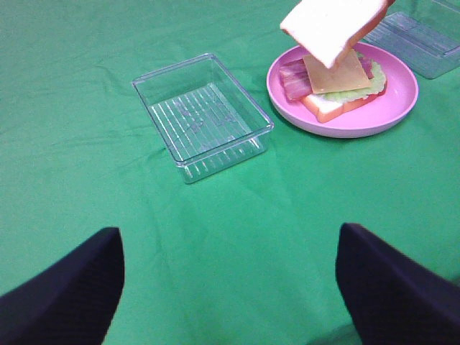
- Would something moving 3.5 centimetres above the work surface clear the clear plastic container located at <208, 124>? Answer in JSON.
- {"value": false}
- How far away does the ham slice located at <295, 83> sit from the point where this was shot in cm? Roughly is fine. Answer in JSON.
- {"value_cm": 53}
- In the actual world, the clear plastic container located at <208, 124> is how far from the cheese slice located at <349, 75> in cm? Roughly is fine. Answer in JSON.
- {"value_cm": 22}
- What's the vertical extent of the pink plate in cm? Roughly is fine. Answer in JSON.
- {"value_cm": 3}
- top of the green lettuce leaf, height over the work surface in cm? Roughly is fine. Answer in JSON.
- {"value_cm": 3}
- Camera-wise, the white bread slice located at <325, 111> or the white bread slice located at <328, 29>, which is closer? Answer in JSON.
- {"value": "white bread slice located at <328, 29>"}
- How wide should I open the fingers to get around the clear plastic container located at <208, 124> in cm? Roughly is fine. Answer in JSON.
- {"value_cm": 14}
